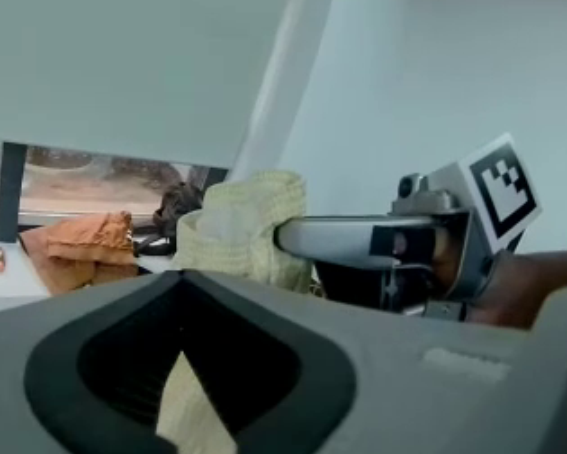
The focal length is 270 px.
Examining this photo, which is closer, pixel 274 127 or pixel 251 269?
pixel 251 269

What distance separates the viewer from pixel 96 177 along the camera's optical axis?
0.97 meters

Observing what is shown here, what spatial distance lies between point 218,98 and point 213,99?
2.8 centimetres

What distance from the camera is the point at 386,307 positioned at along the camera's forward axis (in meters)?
0.24

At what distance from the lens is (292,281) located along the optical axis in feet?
0.70

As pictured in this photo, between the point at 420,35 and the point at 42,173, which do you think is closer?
the point at 42,173

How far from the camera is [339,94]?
48.24 inches

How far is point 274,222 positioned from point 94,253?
31.76 inches

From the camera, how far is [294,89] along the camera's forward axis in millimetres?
1034

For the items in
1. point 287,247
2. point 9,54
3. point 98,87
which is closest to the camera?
point 287,247

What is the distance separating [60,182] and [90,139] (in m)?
0.40

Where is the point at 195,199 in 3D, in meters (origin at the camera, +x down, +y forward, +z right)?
(-0.097, 1.007, -0.329)

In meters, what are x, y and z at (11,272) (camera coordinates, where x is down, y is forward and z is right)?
(0.212, 0.589, -0.783)

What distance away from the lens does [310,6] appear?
0.93m

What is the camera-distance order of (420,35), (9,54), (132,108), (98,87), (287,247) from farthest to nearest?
(420,35)
(132,108)
(98,87)
(9,54)
(287,247)

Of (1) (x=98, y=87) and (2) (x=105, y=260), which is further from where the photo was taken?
(2) (x=105, y=260)

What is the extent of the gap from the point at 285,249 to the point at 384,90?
1.79m

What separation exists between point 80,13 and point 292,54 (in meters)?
0.84

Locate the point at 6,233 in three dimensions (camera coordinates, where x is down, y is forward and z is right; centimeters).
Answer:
(9.7, 62.2, -88.1)

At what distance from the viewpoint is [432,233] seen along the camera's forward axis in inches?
7.32

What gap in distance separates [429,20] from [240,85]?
151.1 cm

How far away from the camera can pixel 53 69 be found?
455mm

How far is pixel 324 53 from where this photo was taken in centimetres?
99.4
